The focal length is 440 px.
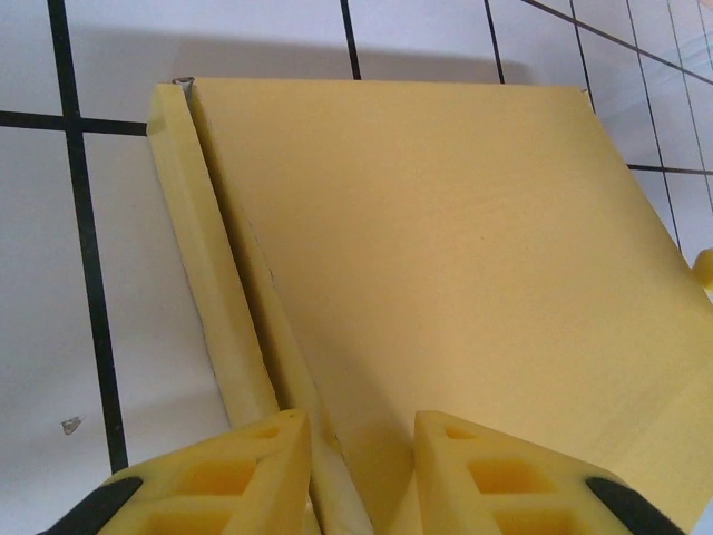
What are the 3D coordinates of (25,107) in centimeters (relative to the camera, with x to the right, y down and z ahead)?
(-8.3, -4.1, 11.0)

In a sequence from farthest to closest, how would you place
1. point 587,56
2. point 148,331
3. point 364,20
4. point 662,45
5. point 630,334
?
point 662,45 → point 587,56 → point 364,20 → point 630,334 → point 148,331

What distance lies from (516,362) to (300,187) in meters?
0.078

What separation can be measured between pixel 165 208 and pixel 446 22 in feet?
0.551

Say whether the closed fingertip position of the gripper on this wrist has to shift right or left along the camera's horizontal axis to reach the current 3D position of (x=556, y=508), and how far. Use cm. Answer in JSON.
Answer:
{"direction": "right", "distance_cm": 2.5}

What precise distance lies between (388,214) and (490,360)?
0.049 m

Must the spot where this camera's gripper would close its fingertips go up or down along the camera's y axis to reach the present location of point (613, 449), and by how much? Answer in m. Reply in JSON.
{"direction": "down", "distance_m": 0.022}

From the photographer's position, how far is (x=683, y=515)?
142mm

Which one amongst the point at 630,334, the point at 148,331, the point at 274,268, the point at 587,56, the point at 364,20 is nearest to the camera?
the point at 274,268

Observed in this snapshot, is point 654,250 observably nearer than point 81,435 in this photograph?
No

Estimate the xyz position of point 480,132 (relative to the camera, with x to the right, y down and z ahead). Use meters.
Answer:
(0.046, -0.050, 0.159)

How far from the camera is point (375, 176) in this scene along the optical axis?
0.406 ft

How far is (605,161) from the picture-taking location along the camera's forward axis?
0.668 feet

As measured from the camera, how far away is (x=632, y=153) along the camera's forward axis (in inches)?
12.56

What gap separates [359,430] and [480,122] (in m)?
0.121

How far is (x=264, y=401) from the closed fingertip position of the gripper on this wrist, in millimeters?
23

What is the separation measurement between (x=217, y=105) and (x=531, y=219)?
0.364 feet

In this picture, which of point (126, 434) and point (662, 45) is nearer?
point (126, 434)

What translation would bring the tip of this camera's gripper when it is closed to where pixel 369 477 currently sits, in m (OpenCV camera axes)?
(0.002, 0.008, -0.005)

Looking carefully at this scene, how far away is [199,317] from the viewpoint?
12.7cm

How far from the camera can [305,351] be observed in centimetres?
9.3

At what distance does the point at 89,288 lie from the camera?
112mm

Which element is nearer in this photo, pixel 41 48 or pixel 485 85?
pixel 41 48

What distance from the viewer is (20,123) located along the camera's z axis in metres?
0.109

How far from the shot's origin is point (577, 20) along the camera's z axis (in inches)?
11.78

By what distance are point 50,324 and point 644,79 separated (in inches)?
16.98

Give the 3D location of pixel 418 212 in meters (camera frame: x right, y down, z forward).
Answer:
(0.018, -0.017, 0.128)
